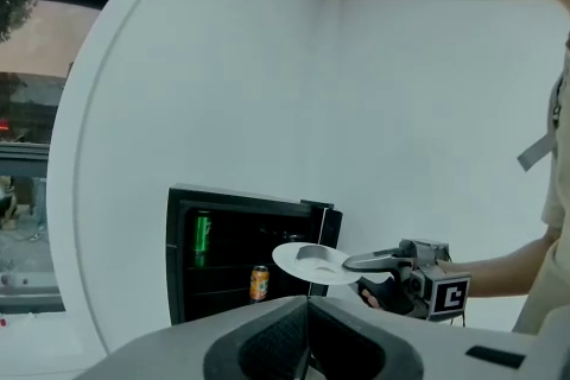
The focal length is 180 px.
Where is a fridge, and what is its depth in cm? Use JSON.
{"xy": [175, 254], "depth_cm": 29.1}
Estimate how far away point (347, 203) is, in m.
0.819
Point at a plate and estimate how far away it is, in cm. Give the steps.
Pixel: (311, 259)
Edge pixels: (271, 255), (363, 273)
Size in the image = √((363 - 271)² + (273 - 255)²) = 94 px
True size ≈ 15.1 cm
Distance = focal length × true size / size in the image = 180 × 15.1 / 94 = 28.9 cm
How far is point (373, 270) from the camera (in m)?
0.266
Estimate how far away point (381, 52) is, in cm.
69.7
